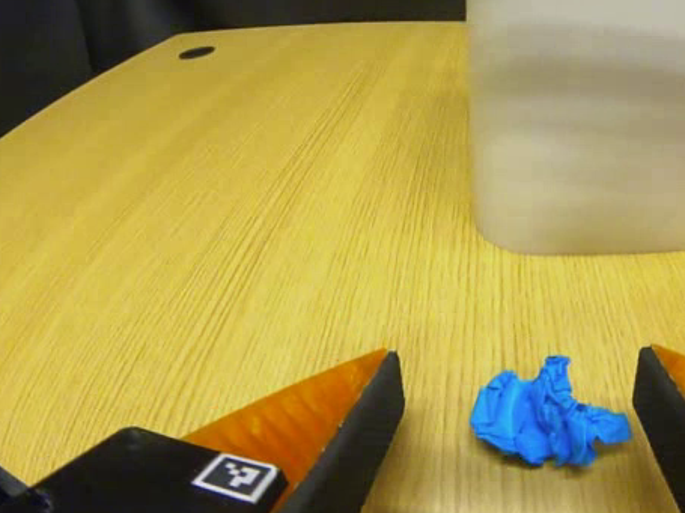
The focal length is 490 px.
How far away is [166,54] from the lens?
0.615 meters

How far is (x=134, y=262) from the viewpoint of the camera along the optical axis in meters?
0.260

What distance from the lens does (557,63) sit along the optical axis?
141 millimetres

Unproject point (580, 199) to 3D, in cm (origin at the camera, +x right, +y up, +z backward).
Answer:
(10.0, 2.6, -18.4)

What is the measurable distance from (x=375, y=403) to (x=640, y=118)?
14.7 centimetres

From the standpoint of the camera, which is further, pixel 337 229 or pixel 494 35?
pixel 337 229

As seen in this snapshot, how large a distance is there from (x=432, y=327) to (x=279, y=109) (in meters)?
0.288

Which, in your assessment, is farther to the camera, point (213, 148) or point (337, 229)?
point (213, 148)

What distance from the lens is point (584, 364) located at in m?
0.165

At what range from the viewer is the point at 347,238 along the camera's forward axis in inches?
9.90

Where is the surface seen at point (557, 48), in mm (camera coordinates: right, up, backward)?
(70, 80, -137)

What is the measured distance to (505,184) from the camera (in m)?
0.193

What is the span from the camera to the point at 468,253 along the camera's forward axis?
0.746 ft

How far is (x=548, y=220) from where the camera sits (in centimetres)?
19.8

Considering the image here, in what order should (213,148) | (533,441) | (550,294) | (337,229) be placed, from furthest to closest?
(213,148), (337,229), (550,294), (533,441)

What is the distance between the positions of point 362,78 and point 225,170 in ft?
0.658

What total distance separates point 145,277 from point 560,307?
0.208m
